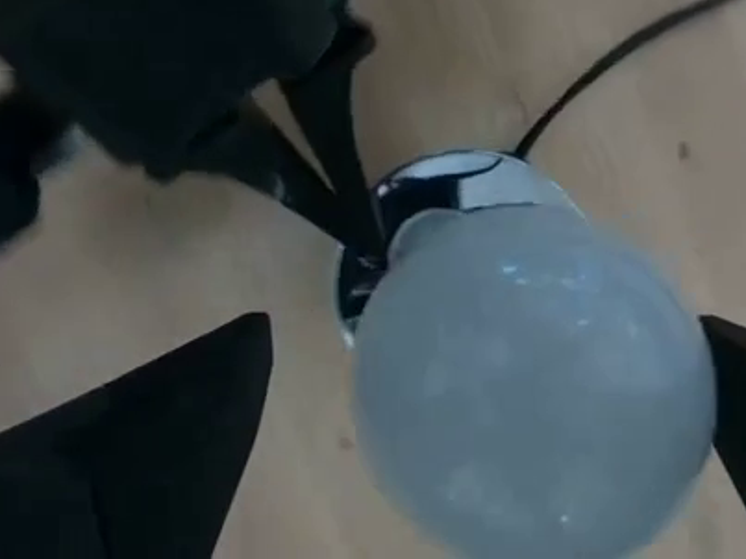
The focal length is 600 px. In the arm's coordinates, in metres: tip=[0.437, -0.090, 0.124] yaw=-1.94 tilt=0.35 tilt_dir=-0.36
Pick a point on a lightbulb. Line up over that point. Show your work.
Lightbulb: pixel (535, 378)
Where the gripper would land: (479, 330)
Offset right in the picture ≈ 0.006 m
Offset up in the picture ≈ -0.003 m
Picture right, in the arm's axes = (cos(yaw), sin(yaw)) = (cos(-1.94), sin(-1.94)) = (-0.361, -0.933)
Picture up, in the arm's axes = (-sin(yaw), cos(yaw)) = (0.933, -0.361)
Move = offset right × picture right + offset up × picture up = 0.006 × (-0.361, -0.933) + (-0.003) × (0.933, -0.361) = (-0.005, -0.005) m
New position = tip + move = (0.437, -0.090) + (-0.005, -0.005) = (0.432, -0.095) m
Distance to move = √((-0.005)² + (-0.005)²) = 0.007 m
Lined up before moving (within 0.02 m)? 0.007 < 0.02, so yes
